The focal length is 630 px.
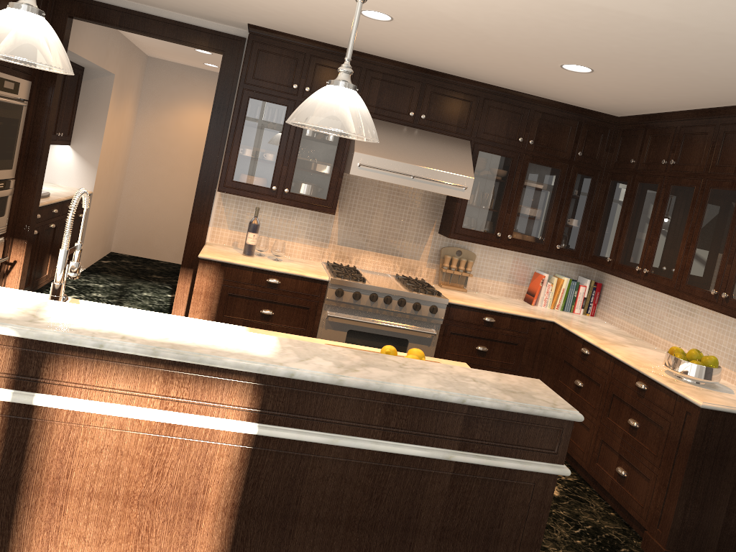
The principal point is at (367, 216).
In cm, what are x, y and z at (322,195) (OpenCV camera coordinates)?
(-35, -16, 488)

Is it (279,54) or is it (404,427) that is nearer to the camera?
(404,427)

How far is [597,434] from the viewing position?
4141 mm

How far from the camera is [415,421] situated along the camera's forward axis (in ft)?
6.48

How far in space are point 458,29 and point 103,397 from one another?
2636 millimetres

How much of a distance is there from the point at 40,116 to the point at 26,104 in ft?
1.14

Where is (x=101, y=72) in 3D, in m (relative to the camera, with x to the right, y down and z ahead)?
(-2.79, -1.51, 6.65)

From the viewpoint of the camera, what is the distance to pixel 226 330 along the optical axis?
6.93 ft

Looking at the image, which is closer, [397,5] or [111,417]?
[111,417]

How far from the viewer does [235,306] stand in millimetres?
4548

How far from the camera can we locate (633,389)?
12.7 ft

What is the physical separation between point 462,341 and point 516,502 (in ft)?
9.24

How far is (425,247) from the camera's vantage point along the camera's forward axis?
5.36 m

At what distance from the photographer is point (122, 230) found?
8.33 m

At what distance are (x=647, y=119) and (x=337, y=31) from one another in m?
2.45

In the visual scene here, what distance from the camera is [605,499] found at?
4.01 meters

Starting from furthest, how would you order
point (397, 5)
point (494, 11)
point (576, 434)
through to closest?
point (576, 434)
point (397, 5)
point (494, 11)

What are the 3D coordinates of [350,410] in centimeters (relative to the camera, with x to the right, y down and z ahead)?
(-5, 59, 194)

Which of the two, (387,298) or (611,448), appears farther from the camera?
(387,298)

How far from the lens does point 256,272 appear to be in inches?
179

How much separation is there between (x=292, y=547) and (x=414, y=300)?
9.31ft

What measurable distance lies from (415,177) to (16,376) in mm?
3253

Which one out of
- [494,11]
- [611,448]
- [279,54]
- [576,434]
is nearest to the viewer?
[494,11]
